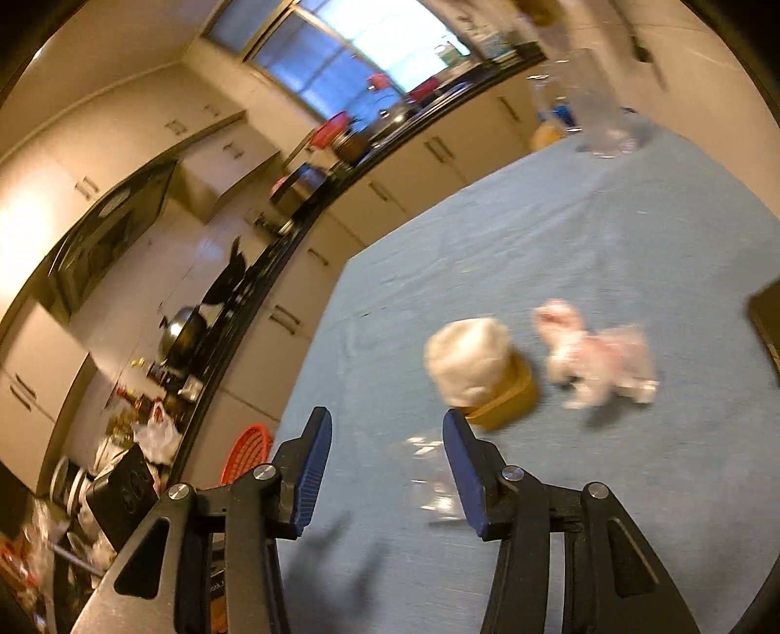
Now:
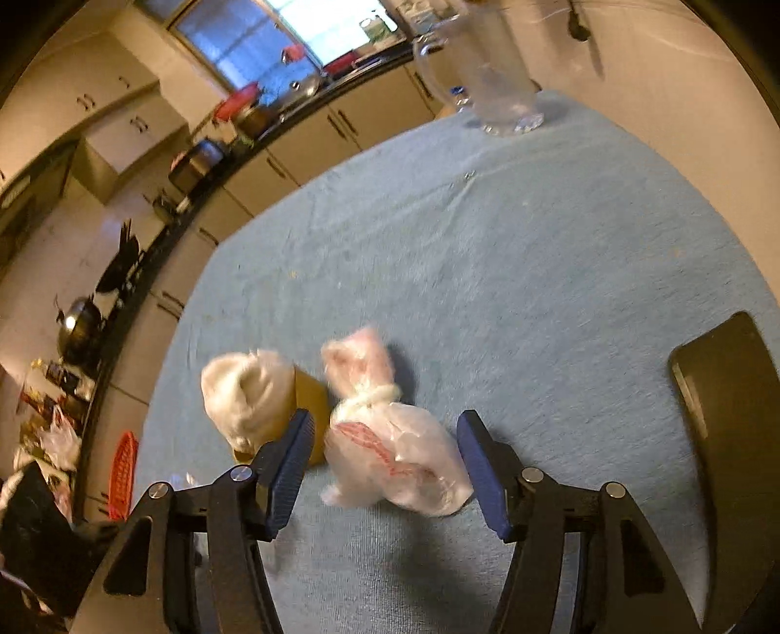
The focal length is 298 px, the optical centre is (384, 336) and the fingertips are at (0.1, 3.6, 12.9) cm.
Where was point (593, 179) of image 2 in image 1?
[698, 193]
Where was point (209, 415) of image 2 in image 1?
[438, 375]
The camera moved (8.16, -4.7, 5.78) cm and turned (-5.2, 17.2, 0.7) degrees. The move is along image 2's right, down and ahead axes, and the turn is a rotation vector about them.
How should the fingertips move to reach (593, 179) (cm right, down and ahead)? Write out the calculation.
Match in image 1: (698, 193)
Lens distortion: too large to triangulate
Estimated depth ≈ 16.4 cm
Right of the camera ≈ 16.1 cm
Down from the camera ≈ -12.1 cm
From the fingertips = (right, down, depth) - fingertips = (16.1, -12.1, 16.4) - (0.1, 3.6, 12.9) = (16.0, -15.7, 3.5) cm
Would the fingertips close on that exact spot? no
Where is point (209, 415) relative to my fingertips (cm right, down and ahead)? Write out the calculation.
Match in image 1: (438, 375)
Lens distortion: too large to triangulate
Estimated depth ≈ 13.8 cm
Right of the camera ≈ -9.5 cm
Down from the camera ≈ 4.3 cm
From the fingertips = (right, down, depth) - fingertips = (-9.5, 4.3, 13.8) - (0.1, 3.6, 12.9) = (-9.6, 0.7, 0.9) cm
Would the fingertips close on that exact spot? no
